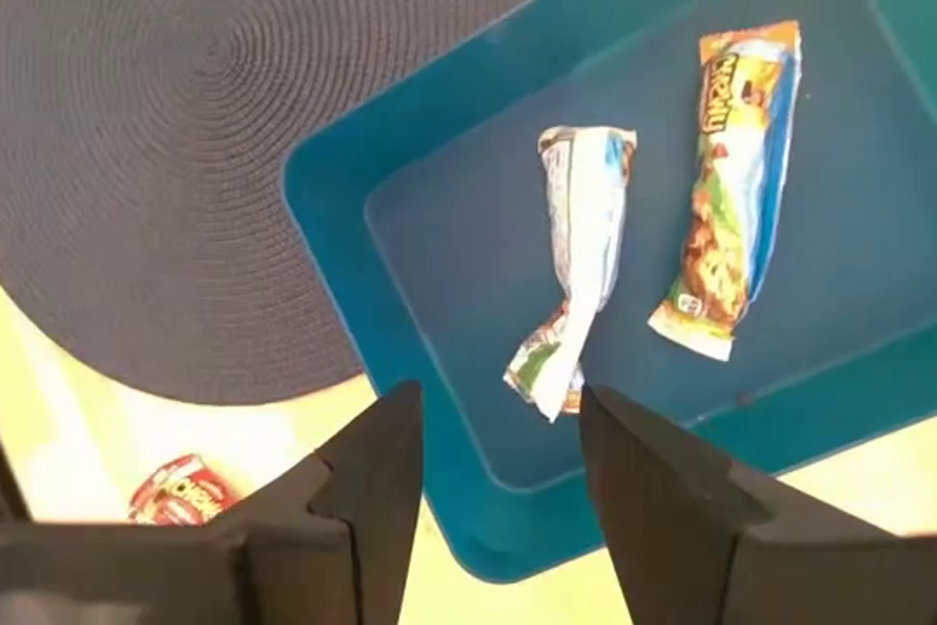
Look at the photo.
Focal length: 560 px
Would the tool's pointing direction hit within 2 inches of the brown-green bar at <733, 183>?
no

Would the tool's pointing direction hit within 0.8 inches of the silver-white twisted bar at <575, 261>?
no

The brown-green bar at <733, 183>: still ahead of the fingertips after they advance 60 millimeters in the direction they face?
yes

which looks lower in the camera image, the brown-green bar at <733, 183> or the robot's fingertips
The robot's fingertips.

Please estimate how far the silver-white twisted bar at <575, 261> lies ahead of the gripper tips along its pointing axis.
0.125 meters forward.

